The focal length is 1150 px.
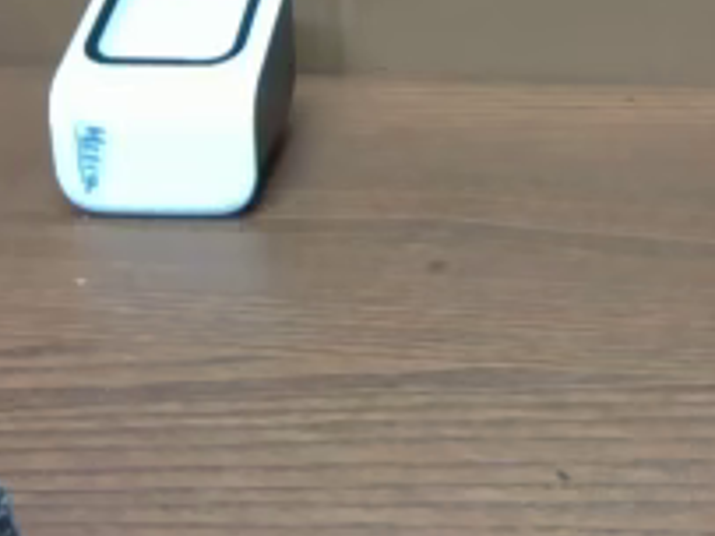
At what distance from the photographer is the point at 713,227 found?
1.591 ft

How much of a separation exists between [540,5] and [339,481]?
12.89 inches

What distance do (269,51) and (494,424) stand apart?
221 millimetres

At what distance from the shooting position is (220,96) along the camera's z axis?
503 mm

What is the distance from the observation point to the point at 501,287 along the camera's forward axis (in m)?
0.461

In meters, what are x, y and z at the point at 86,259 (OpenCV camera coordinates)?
(-0.110, -0.005, 0.510)

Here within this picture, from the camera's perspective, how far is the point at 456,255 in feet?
1.591

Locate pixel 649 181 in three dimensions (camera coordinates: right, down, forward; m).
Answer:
(0.138, -0.040, 0.524)

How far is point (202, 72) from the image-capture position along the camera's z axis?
51.0cm

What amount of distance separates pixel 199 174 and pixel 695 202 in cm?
22.1

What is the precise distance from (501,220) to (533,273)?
0.149 feet

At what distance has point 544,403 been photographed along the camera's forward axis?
1.302 feet

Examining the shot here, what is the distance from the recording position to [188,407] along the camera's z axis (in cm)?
41.7

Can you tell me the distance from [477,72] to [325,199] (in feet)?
0.504

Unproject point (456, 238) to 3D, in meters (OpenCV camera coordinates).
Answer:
(0.044, -0.013, 0.496)

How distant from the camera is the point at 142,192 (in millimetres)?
528

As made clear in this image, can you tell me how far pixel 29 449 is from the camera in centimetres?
40.8
